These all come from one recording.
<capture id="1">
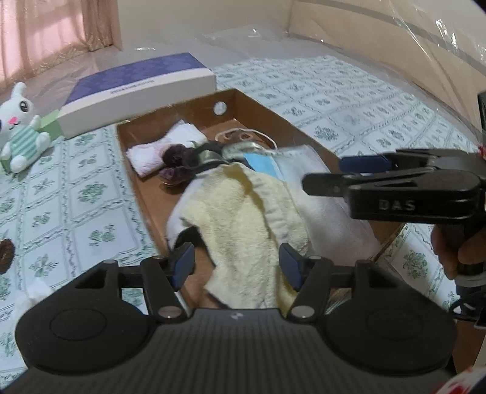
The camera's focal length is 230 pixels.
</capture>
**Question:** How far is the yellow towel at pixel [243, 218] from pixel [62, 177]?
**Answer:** roughly 32.7 centimetres

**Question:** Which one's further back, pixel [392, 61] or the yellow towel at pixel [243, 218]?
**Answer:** Pixel [392, 61] is further away.

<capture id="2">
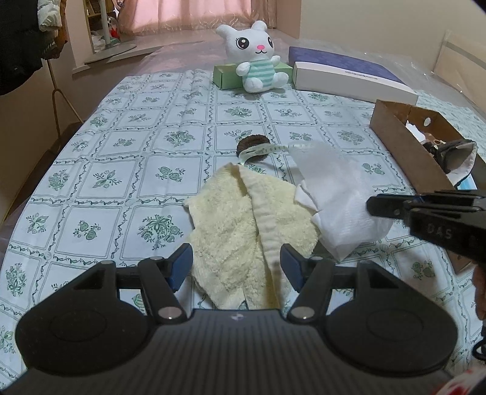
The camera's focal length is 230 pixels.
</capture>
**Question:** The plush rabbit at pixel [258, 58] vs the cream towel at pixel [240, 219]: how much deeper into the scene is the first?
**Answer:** Something like 23.1 centimetres.

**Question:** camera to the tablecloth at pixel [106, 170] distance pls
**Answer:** It's roughly 29.8 centimetres from the lens.

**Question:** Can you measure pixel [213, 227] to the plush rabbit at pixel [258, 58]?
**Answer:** They're about 40.3 centimetres apart.

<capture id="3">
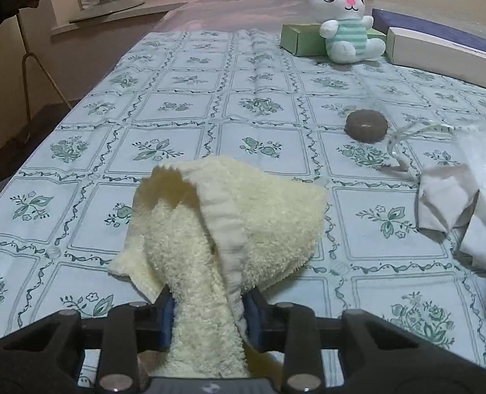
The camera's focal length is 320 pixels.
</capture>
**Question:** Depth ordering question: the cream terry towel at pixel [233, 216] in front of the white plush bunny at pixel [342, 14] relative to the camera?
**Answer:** yep

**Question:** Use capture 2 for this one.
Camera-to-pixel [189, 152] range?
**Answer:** That's 32.4 centimetres.

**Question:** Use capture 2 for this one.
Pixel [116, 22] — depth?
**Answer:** The camera is 135.3 centimetres from pixel [116, 22].

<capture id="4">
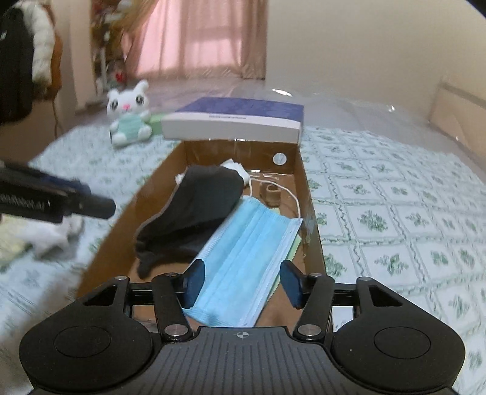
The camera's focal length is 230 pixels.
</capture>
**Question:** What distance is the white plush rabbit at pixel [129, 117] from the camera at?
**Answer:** Estimated at 52.2 centimetres.

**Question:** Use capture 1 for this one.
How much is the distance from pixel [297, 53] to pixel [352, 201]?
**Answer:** approx 99.0 centimetres

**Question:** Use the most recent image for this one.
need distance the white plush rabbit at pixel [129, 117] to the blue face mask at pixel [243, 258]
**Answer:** Around 50.4 centimetres.

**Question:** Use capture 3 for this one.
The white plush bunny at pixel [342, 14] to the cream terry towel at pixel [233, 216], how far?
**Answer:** Around 45.8 centimetres, point to point.

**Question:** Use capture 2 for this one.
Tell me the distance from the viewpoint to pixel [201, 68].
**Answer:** Estimated at 60.9 centimetres.

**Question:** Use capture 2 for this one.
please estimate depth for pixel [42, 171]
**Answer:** I'd say 102.7 centimetres.

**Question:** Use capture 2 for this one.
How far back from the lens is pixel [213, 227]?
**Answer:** Maybe 18.7 centimetres.

